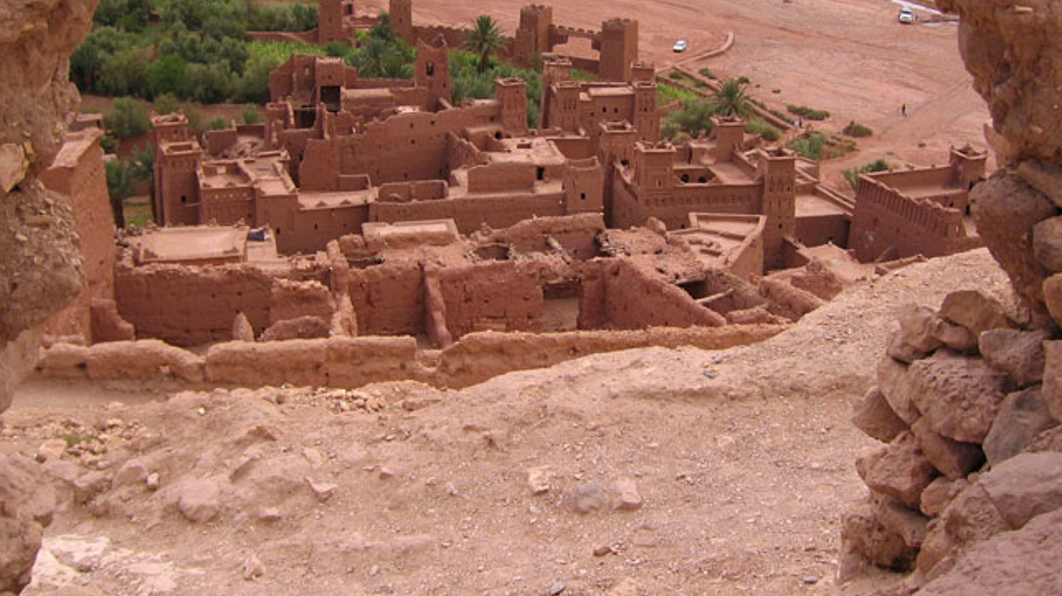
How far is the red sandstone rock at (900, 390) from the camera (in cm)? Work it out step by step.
Edges: (888, 355), (905, 424)
Physical size ~ 35.4 cm
Apparent size = sqrt((905 - 888)**2 + (424 - 355)**2) = 71 px
Focal length ~ 1260 px
Distance from the camera = focal length * physical size / apparent size = 1260 * 35.4 / 71 = 628.2 cm
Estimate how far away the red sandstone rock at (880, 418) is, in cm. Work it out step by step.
Edges: (861, 399), (894, 439)
Physical size ~ 26.9 cm
Apparent size = sqrt((894 - 861)**2 + (439 - 399)**2) = 52 px
Distance from the camera = focal length * physical size / apparent size = 1260 * 26.9 / 52 = 651.8 cm
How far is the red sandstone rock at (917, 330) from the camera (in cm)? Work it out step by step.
Edges: (911, 304), (911, 363)
Physical size ~ 30.3 cm
Apparent size = 363 - 304 = 59 px
Distance from the camera = focal length * physical size / apparent size = 1260 * 30.3 / 59 = 647.1 cm
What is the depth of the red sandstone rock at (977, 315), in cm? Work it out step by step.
Edges: (948, 293), (1014, 326)
Physical size ~ 36.6 cm
Apparent size = sqrt((1014 - 948)**2 + (326 - 293)**2) = 74 px
Distance from the camera = focal length * physical size / apparent size = 1260 * 36.6 / 74 = 623.2 cm
